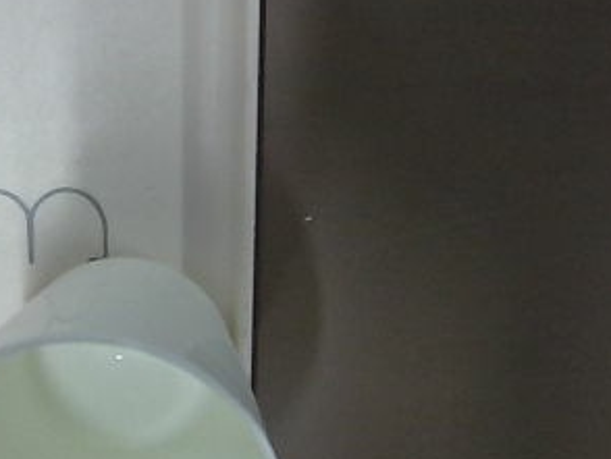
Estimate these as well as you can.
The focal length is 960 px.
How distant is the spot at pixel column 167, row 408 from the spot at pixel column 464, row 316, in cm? about 8.6 cm
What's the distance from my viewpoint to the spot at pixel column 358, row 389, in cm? about 27.5 cm
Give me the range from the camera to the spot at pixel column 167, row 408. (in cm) about 26.9 cm
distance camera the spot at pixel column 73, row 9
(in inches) about 9.3 in
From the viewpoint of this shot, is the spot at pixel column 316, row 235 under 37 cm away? yes
